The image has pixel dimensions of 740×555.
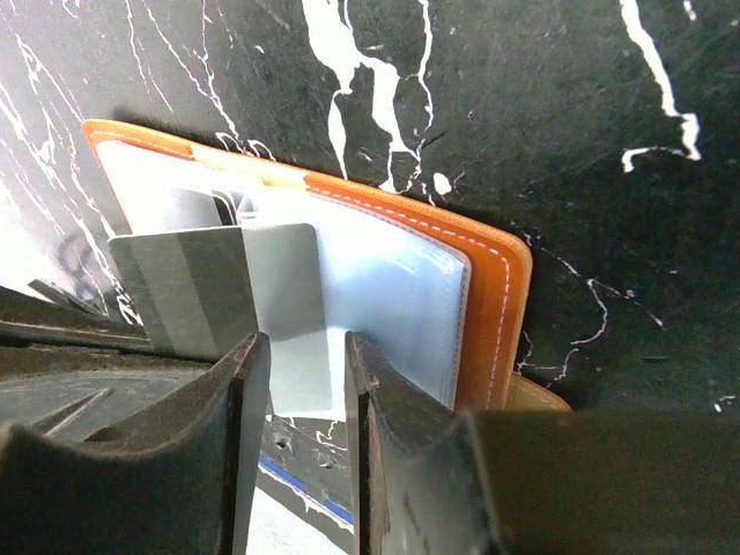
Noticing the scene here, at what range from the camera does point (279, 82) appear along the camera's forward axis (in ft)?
0.37

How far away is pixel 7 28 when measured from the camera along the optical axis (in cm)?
17.5

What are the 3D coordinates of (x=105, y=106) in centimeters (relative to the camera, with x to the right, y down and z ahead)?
(-9.2, -5.9, 16.6)

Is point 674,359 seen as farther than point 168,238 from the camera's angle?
No

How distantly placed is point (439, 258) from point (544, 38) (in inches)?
1.80

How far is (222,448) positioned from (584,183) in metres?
0.08

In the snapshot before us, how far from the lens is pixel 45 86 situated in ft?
0.60

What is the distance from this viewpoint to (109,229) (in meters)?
0.23

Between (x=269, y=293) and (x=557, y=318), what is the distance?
0.07m

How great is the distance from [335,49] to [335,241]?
4.5cm

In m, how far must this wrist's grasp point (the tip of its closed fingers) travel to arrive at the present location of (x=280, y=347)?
0.01

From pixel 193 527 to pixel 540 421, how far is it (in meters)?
0.06

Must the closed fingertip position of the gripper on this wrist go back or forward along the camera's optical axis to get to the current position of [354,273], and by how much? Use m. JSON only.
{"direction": "back", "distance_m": 0.019}

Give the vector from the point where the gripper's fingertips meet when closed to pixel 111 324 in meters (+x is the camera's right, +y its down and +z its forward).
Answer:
(-0.062, -0.004, 0.005)

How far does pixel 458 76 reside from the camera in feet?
0.29

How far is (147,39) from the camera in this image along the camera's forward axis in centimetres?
13.2

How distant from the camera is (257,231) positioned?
12.8cm

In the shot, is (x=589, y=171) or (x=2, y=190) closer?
(x=589, y=171)

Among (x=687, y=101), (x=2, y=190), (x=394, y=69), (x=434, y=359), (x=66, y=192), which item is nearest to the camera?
(x=687, y=101)

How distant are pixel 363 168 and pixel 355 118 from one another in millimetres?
12

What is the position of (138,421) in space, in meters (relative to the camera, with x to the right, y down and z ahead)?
(-0.038, 0.023, 0.078)

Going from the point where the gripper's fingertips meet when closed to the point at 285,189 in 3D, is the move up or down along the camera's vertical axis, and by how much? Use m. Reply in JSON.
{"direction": "up", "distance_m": 0.042}

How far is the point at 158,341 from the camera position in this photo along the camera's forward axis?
0.15 meters

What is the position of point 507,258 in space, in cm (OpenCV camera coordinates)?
(2.7, -0.4, 10.1)

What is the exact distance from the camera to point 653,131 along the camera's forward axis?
77 mm

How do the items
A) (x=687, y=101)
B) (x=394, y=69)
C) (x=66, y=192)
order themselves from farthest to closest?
(x=66, y=192) → (x=394, y=69) → (x=687, y=101)
